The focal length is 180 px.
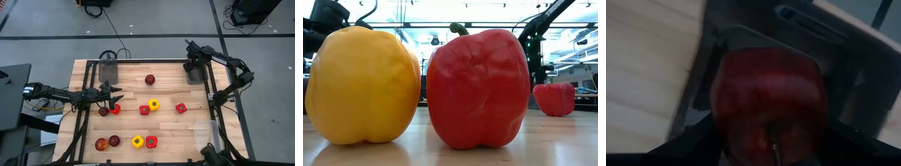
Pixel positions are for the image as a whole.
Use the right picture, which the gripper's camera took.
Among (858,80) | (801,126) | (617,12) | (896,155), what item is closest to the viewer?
(896,155)

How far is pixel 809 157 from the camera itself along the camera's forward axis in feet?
0.278

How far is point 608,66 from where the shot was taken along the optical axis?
5.88 inches

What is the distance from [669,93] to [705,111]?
0.037 metres

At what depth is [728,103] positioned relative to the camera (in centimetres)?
7.3

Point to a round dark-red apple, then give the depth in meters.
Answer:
(769,106), 0.070 meters

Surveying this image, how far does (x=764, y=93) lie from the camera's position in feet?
0.227

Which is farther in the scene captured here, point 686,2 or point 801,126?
point 686,2

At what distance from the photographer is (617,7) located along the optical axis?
145 millimetres

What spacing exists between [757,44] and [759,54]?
0.095 metres

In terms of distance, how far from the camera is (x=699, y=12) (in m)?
0.158

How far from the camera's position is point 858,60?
0.185 metres

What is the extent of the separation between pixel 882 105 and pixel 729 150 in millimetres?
192

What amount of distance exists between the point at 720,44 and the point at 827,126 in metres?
0.119

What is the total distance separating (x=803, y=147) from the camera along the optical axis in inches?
3.13

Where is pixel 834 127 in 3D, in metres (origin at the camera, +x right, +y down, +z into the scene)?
(0.037, 0.021, 0.080)

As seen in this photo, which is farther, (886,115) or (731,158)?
(886,115)

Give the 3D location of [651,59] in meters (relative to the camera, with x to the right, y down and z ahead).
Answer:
(-0.091, -0.021, 0.156)
